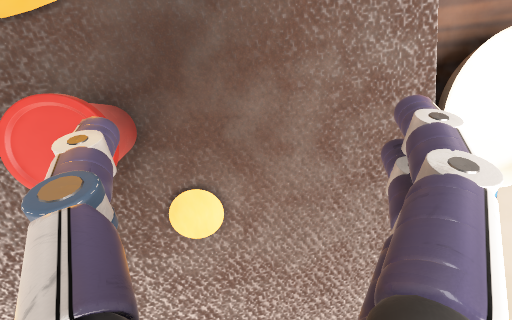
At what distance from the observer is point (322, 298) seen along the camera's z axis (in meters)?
0.320

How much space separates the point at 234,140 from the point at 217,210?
0.248 ft

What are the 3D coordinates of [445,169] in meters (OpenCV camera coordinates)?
(0.050, 0.003, 0.068)

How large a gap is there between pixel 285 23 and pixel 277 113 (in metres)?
0.081

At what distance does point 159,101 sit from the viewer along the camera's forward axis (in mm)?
238

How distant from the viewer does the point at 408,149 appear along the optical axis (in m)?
0.092

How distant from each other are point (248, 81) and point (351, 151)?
0.131 meters

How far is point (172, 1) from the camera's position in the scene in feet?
0.719

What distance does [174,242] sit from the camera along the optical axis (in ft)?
0.906

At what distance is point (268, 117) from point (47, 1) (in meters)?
0.205

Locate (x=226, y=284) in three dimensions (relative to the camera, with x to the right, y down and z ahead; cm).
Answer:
(-3.4, 14.5, 29.7)

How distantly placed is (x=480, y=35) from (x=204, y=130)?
0.335m

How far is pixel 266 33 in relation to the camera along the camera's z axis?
0.769 feet

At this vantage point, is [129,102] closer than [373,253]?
Yes

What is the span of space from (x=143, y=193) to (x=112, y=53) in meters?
0.132

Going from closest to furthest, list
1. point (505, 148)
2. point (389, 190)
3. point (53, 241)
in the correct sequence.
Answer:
1. point (53, 241)
2. point (389, 190)
3. point (505, 148)

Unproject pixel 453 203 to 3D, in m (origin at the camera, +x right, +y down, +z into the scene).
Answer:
(0.044, 0.010, 0.056)

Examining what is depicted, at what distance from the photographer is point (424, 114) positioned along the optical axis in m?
0.098

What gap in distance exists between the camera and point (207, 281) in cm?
29.3

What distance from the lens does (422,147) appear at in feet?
0.273

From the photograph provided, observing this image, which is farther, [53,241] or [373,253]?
[373,253]

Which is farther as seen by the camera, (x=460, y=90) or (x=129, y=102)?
(x=460, y=90)

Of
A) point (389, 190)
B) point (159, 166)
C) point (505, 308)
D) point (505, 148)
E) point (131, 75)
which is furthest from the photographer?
point (505, 148)
